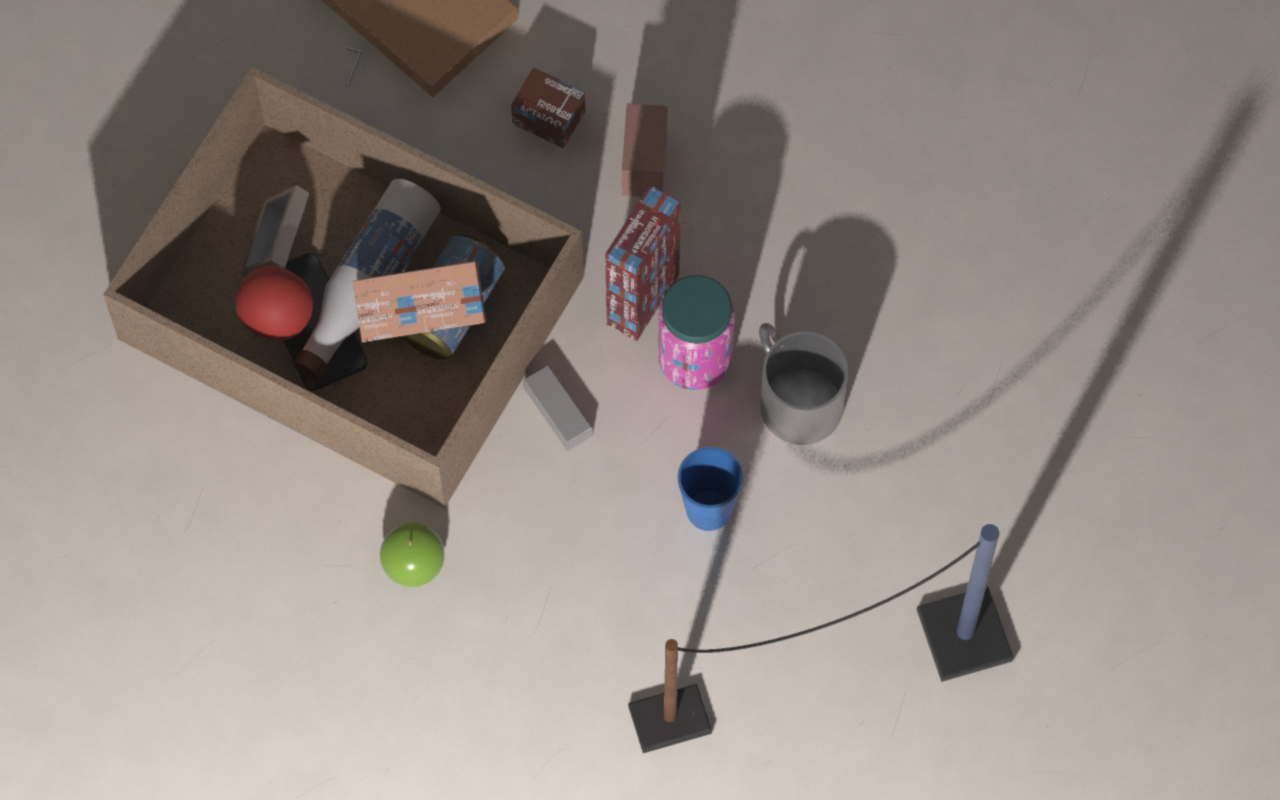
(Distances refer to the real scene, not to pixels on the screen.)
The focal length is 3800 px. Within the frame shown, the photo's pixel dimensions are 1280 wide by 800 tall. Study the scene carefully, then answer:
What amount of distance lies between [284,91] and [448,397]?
0.367 m

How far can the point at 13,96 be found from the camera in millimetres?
4150

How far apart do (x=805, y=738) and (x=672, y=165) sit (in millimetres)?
660

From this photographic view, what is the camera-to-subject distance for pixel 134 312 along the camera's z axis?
154.73 inches

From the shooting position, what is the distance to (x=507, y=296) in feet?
13.312

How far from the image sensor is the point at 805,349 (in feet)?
13.043

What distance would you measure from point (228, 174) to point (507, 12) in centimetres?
35.4

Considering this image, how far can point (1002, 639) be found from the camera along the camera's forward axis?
390.1 centimetres

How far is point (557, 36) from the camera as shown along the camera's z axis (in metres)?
4.177

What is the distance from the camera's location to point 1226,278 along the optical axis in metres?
4.068

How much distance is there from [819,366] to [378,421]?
46.8cm

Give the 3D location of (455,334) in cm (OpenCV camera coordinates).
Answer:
(-19.4, -6.9, 398.8)

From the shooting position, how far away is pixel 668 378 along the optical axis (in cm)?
401.6

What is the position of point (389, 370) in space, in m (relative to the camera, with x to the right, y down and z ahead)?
(-0.265, -0.031, 4.025)

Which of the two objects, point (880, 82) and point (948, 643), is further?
point (880, 82)

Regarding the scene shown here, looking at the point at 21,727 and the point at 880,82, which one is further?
the point at 880,82
